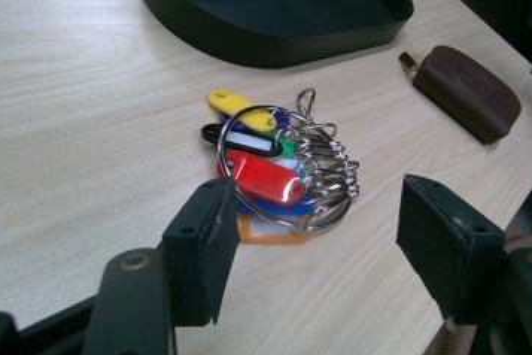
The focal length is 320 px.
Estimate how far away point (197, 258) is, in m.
0.068
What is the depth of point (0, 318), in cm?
5.4
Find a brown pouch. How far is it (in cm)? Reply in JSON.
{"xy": [459, 85], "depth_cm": 30.0}
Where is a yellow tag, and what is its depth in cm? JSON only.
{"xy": [227, 100], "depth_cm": 20.4}
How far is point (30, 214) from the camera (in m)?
0.133
